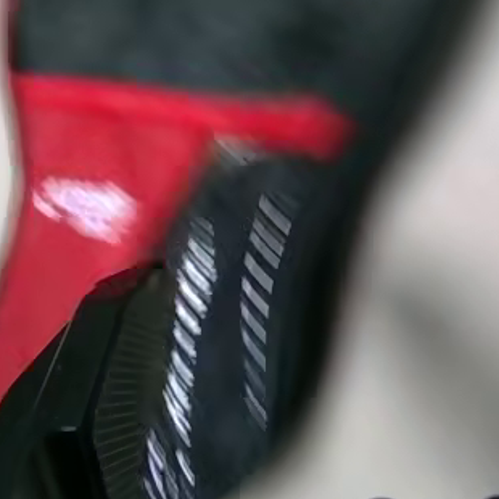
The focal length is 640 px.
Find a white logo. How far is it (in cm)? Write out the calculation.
Location: (97, 210)
Edge pixels: (72, 228), (95, 182)
Span in pixels = √((95 - 72)² + (228 - 182)²) = 51 px
True span ≈ 1.5 cm
Depth = focal length · true span / span in pixels = 640 · 1.5 / 51 = 18.8 cm
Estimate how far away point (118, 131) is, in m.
0.19
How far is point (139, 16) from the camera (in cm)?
20.4
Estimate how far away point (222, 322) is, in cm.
19.8
